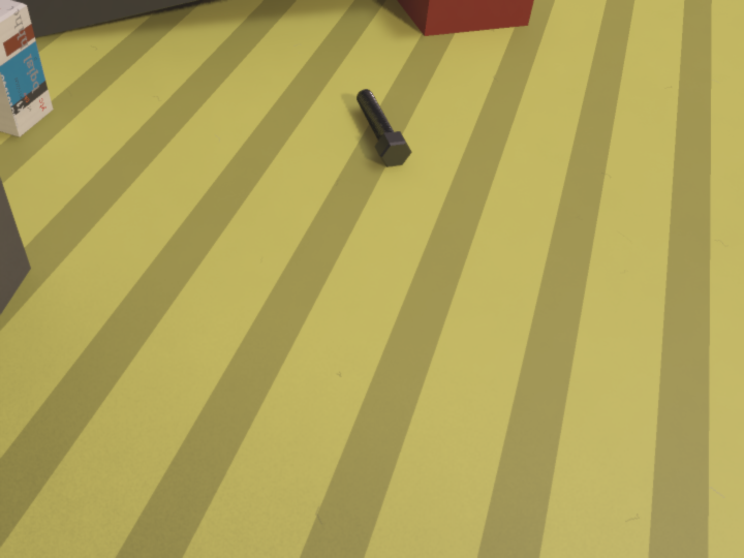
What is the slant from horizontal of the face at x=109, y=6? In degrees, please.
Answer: 90
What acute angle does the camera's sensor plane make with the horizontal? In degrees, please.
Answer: 45
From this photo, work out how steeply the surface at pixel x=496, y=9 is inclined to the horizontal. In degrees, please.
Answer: 90
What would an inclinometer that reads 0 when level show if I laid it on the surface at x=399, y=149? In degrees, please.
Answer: 88
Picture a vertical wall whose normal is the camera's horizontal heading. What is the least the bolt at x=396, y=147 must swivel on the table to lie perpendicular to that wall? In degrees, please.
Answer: 22
